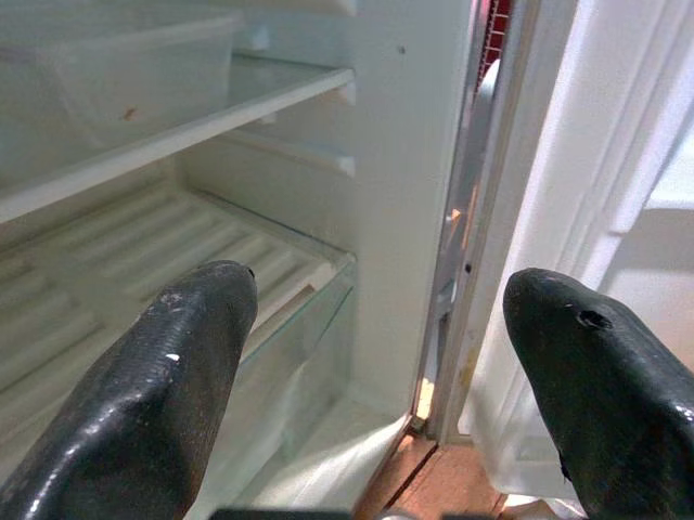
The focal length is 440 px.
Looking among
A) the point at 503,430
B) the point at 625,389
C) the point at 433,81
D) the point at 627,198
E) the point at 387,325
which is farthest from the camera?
the point at 387,325

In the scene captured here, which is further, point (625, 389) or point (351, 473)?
point (351, 473)

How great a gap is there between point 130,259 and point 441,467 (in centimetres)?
44.4

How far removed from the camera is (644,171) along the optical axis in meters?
0.23

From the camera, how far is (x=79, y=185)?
20.6cm

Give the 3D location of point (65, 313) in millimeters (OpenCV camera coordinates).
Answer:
(-226, 43, 346)

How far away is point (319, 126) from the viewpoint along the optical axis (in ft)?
1.27

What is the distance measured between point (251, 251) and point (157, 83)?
0.21 m

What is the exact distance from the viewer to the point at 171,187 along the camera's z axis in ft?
1.64

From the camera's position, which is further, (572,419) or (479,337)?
(479,337)

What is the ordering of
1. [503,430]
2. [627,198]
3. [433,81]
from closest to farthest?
[627,198] → [433,81] → [503,430]

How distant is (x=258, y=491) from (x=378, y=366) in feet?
0.62

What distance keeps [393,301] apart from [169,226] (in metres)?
0.24

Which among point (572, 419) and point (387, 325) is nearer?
point (572, 419)

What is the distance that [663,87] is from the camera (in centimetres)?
20.4

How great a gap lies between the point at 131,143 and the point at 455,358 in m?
0.36

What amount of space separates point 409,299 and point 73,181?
1.051 ft

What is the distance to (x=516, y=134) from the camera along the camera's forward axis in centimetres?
30.7

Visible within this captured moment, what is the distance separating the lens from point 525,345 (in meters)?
0.09

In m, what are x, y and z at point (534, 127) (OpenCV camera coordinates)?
(0.124, -0.090, 0.297)

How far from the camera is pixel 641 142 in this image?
220 mm

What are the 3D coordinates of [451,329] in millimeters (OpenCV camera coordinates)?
(101, 71, 444)

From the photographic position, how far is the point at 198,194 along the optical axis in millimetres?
496
